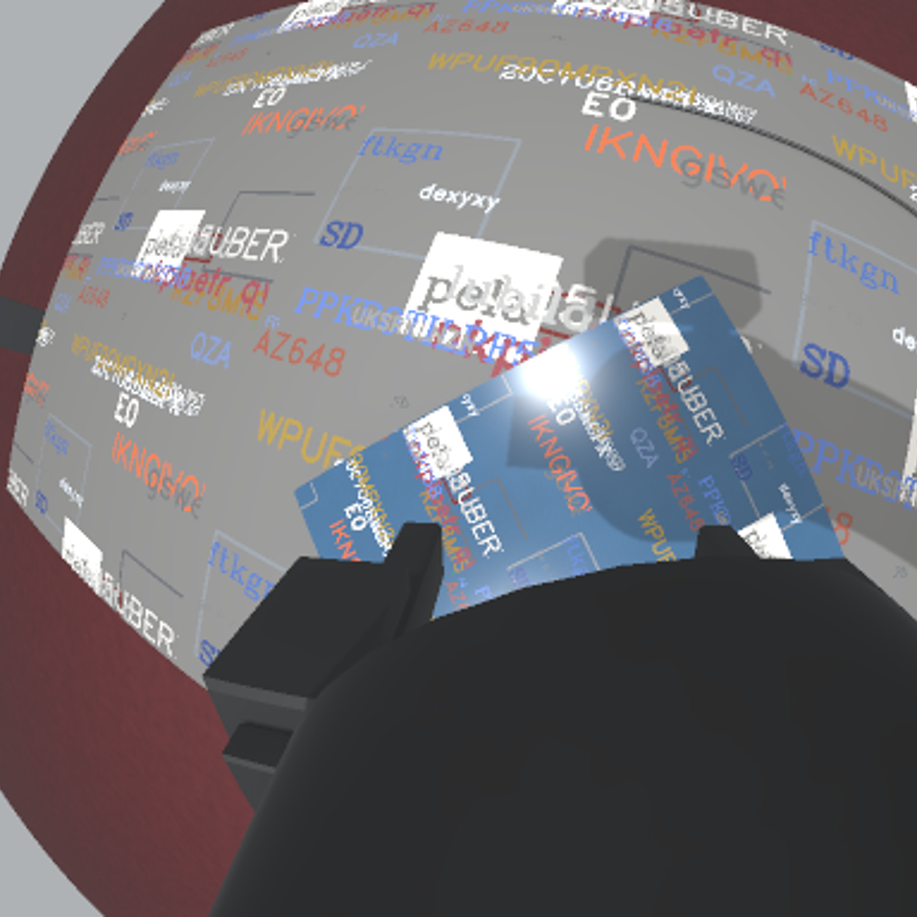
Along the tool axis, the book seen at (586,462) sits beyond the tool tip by 8.3 centimetres.
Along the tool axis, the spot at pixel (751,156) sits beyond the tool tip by 13.5 centimetres.
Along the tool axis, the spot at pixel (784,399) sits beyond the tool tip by 9.1 centimetres.
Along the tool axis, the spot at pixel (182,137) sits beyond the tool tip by 23.2 centimetres.
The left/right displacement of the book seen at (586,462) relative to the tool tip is 1.4 centimetres right.
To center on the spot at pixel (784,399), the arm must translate right.
